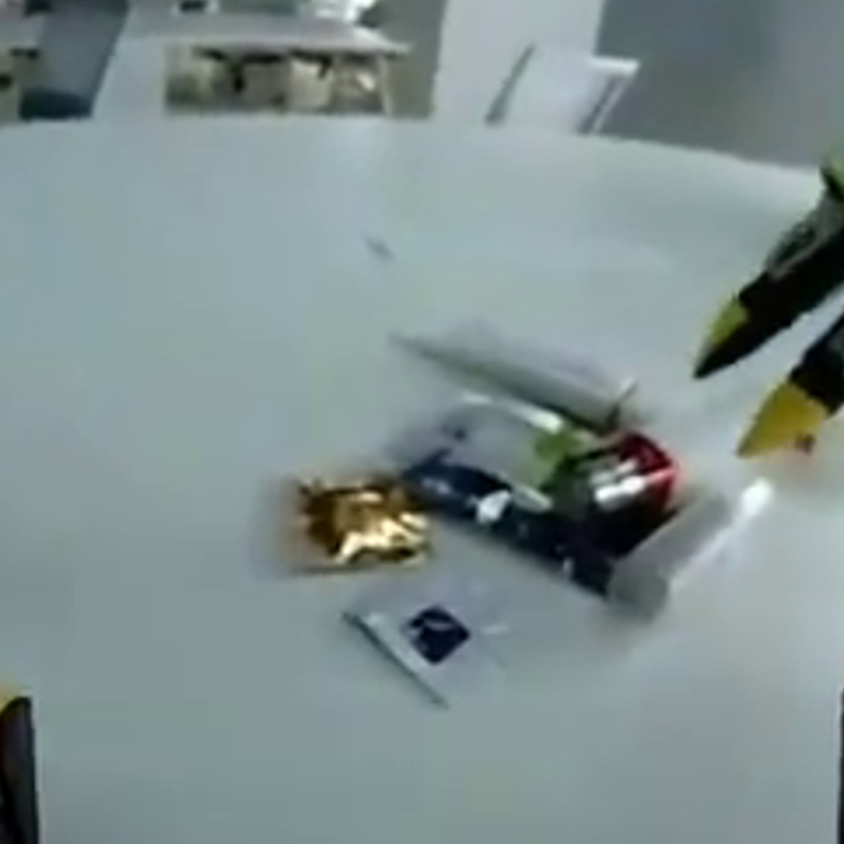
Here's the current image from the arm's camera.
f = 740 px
[request] I'm wondering whether the gold packet at (355, 523) is less wide than 10 cm. Answer yes or no.
[reply] yes
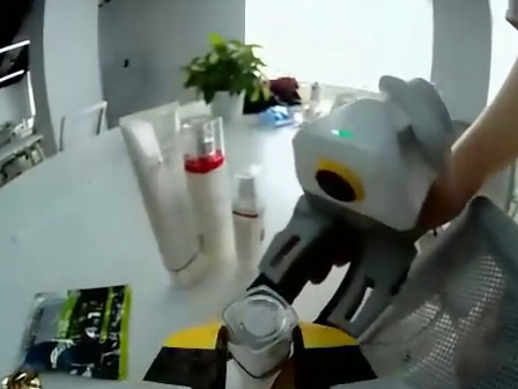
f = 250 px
[request] I'm wondering whether the small white bottle at (246, 200) is less wide than 6 cm. Answer yes or no.
[reply] yes
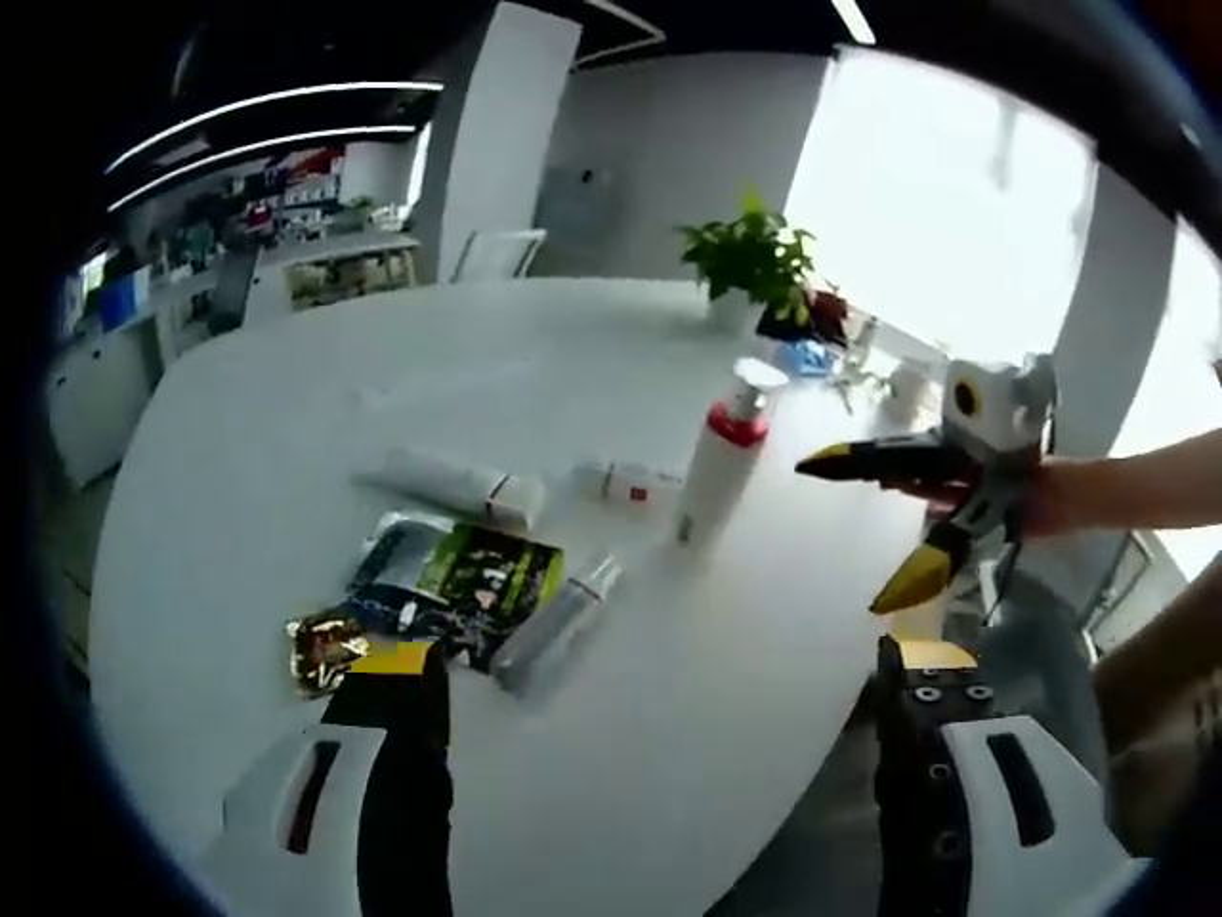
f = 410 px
[request] I'm wondering whether the bottle at (736, 425) is less wide than 2 cm. Answer yes or no.
[reply] no
